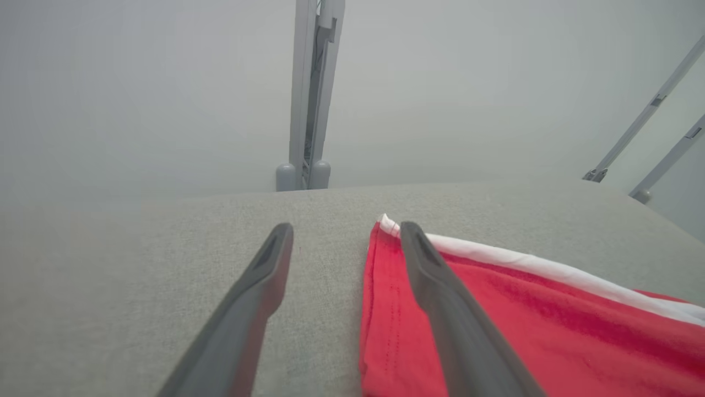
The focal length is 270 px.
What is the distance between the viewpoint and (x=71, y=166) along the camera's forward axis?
1.422 ft

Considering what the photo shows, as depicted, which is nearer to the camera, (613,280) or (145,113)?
(613,280)

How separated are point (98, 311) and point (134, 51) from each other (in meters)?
0.365

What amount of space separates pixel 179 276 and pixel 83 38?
374mm

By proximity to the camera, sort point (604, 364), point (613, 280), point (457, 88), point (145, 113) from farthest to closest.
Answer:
point (457, 88) > point (145, 113) > point (613, 280) > point (604, 364)

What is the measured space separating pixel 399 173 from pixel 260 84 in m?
0.388

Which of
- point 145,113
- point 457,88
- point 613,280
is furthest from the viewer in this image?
point 457,88

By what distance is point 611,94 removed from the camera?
2.324 ft

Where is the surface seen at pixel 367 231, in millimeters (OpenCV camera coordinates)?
(17, 38, 259)

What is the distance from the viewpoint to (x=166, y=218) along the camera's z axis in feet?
0.773

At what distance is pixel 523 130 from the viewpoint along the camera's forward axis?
2.322ft

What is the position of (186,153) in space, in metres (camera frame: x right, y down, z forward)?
(-0.290, -0.069, 0.483)

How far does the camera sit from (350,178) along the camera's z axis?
660 mm

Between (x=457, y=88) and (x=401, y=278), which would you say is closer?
(x=401, y=278)

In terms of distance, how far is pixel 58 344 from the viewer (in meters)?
0.143

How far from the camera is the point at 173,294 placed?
0.179 meters

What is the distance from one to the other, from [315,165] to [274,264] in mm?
520

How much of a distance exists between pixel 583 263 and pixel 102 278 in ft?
1.391

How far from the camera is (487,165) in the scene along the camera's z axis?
0.761 metres

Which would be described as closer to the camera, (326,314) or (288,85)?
(326,314)

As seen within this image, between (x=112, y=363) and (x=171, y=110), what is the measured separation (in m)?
0.395

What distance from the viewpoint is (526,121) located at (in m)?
0.688

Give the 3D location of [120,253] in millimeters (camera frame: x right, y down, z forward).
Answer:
(-170, 46, 198)
